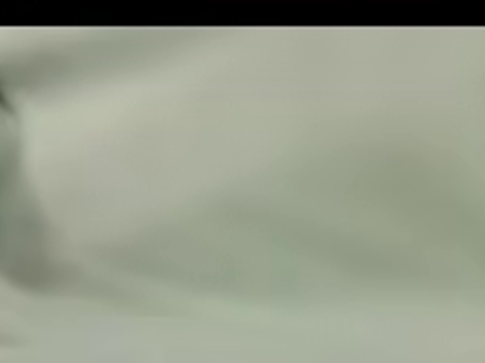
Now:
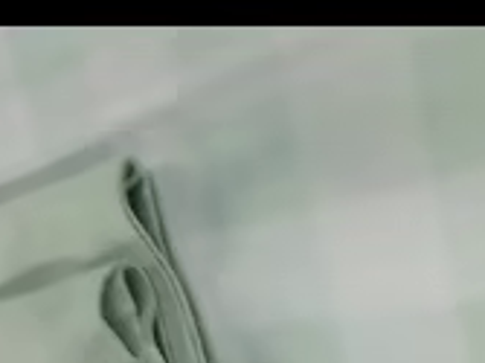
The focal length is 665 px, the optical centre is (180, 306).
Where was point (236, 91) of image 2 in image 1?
out of view
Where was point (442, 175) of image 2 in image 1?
out of view
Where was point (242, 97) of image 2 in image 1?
out of view
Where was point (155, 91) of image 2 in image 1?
out of view
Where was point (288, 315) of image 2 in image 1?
out of view
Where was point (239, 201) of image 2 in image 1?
out of view
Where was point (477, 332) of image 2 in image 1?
out of view
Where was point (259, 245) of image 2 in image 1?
out of view
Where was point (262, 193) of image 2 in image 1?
out of view
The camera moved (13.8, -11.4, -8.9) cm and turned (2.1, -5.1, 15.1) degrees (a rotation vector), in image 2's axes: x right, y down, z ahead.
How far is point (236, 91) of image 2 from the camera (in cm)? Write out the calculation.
In image 1: out of view, so can't triangulate
Estimated depth ≈ 22.9 cm
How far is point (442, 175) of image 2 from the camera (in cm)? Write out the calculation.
In image 1: out of view, so can't triangulate
Estimated depth ≈ 19.8 cm
